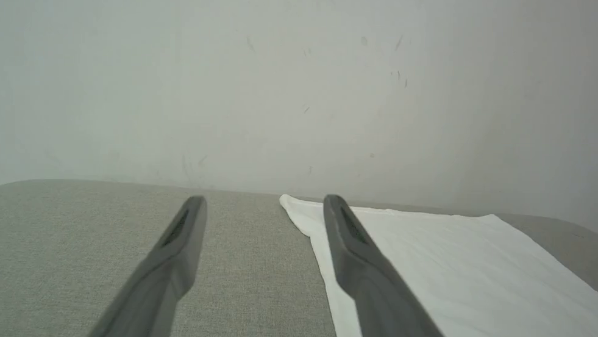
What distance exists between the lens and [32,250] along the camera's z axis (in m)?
0.292

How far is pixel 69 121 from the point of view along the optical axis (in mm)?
543

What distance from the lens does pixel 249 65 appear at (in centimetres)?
53.2

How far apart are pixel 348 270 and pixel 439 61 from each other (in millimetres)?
591

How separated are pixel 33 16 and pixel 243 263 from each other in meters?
0.545

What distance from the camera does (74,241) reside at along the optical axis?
31.4 centimetres

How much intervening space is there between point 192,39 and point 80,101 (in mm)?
248

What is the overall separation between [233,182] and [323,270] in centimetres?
36.3

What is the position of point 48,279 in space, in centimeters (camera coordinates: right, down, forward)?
(-23.5, 10.5, 26.1)

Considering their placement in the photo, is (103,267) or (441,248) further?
(441,248)

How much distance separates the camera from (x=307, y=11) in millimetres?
503

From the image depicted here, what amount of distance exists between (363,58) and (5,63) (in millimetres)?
650

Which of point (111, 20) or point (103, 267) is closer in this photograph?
point (103, 267)

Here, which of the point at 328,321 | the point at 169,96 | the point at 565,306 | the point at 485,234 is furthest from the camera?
the point at 169,96

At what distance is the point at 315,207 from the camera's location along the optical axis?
44.9 cm

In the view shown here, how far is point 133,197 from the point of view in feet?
1.401

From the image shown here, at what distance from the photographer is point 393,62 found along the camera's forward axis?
0.559 metres

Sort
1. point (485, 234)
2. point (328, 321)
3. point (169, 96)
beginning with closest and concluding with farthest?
point (328, 321) → point (485, 234) → point (169, 96)

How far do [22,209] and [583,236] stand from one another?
0.852m

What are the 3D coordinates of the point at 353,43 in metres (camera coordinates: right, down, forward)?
(0.097, -0.223, 0.535)

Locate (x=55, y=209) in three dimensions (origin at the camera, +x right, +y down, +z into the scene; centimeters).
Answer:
(-31.9, 5.5, 36.7)

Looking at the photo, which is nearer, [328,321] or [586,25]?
[328,321]

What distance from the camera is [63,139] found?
21.95 inches
